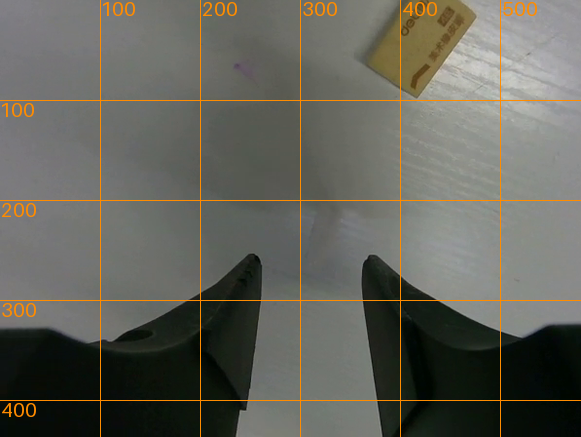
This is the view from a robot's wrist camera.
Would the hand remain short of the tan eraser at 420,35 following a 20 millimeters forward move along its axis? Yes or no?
Yes.
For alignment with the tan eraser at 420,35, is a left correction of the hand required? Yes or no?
No.
